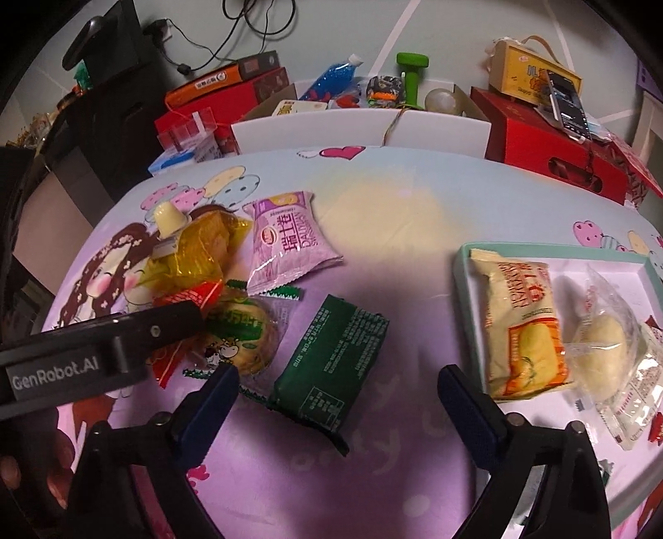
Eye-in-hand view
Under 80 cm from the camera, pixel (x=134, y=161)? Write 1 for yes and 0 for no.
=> 1
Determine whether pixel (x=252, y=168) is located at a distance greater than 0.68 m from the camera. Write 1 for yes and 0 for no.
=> 0
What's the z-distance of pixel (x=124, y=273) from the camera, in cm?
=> About 22.3 cm
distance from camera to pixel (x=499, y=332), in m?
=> About 0.126 m
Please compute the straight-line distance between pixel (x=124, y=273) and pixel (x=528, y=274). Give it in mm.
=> About 380 mm
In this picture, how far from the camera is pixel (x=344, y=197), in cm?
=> About 23.4 cm
